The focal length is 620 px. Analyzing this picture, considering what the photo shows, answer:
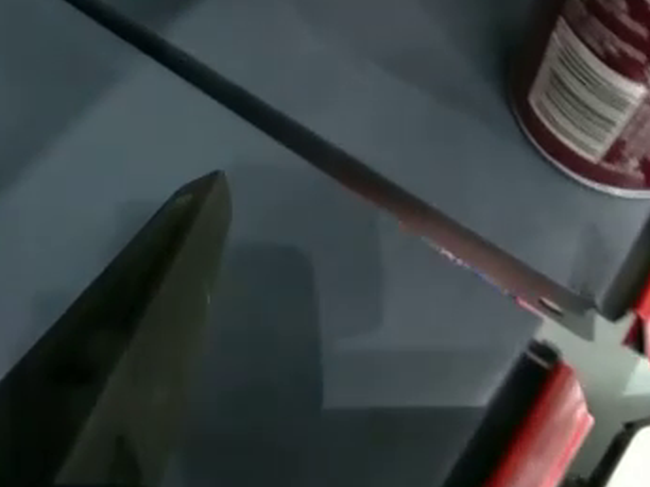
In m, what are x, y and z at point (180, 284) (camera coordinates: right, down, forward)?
(-0.022, 0.007, 0.106)

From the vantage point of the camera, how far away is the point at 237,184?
0.554 ft

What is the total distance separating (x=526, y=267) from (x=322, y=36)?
8.8 centimetres

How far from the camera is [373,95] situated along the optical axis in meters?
0.173

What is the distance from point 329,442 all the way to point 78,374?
71mm

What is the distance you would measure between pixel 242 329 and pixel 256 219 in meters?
0.028

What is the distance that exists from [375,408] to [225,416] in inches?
1.33

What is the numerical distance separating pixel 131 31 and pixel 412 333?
120mm

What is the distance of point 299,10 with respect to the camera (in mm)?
186

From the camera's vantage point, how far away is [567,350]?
0.148m

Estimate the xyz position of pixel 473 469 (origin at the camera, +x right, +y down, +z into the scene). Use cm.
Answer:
(3.4, 5.1, 14.0)

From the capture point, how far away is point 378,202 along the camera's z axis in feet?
0.560

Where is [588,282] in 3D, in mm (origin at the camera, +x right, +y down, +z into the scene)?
(66, 10, 150)

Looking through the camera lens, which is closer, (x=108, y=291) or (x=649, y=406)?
(x=108, y=291)

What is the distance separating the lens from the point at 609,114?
0.131 m

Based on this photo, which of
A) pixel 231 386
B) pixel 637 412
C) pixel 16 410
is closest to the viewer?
pixel 16 410

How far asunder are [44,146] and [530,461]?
0.482ft

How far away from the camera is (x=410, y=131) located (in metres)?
0.169

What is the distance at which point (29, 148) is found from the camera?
17.9 centimetres

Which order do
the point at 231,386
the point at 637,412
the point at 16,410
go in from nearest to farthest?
the point at 16,410 < the point at 231,386 < the point at 637,412

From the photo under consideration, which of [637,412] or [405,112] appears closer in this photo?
[405,112]

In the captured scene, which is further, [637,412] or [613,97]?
[637,412]

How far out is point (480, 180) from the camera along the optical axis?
0.162 meters
